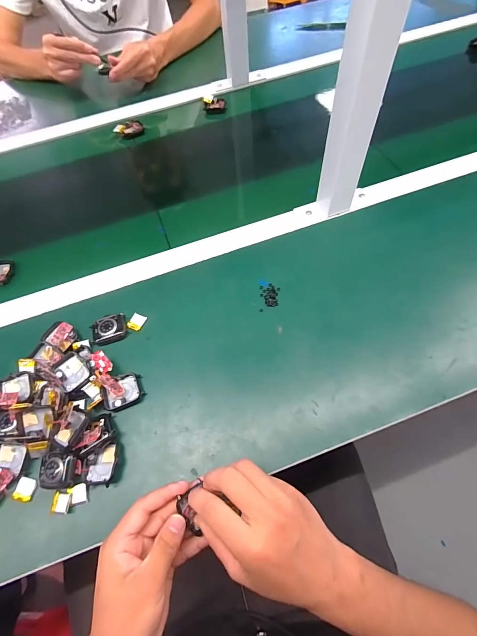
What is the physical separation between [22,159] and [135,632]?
79.7cm

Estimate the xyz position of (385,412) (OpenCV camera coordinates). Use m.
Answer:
(0.161, 0.104, 0.353)

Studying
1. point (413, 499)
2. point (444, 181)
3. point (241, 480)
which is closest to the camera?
point (241, 480)

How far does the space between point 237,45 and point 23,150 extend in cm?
48.0

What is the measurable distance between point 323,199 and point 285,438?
1.168ft

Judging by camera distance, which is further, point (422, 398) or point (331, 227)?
point (331, 227)

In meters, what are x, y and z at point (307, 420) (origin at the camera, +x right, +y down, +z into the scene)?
(0.078, 0.115, 0.360)

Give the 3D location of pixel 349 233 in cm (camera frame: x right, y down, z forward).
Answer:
(17.0, -13.0, 49.0)

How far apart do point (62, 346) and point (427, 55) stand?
0.968 m

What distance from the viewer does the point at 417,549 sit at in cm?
82.7

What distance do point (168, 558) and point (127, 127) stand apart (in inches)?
28.08

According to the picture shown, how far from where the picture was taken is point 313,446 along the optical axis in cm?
34.5

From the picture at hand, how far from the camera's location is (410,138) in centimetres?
57.8

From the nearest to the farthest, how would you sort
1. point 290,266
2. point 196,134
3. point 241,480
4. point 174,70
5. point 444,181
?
point 241,480, point 290,266, point 444,181, point 174,70, point 196,134

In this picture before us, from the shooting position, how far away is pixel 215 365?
39.3 cm

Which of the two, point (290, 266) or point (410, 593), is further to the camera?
point (290, 266)

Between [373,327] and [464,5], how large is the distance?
131.0cm

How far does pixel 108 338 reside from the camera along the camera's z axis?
0.416 metres

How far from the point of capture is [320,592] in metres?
0.245

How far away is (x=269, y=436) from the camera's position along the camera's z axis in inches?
13.86

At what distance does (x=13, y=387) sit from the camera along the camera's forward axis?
0.384 m

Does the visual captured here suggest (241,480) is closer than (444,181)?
Yes

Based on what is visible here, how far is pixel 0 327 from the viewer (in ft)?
1.464
